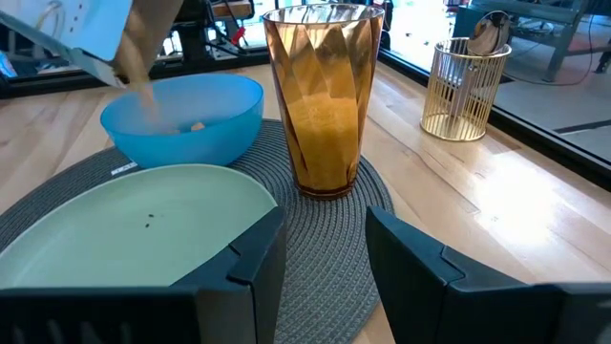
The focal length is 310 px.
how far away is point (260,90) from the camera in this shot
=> 36.6 cm
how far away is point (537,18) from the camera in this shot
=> 265.7 cm
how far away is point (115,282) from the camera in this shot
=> 22.7 cm
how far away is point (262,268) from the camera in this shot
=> 6.5 cm
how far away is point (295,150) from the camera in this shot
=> 27.5 cm
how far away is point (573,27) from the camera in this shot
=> 246.7 cm
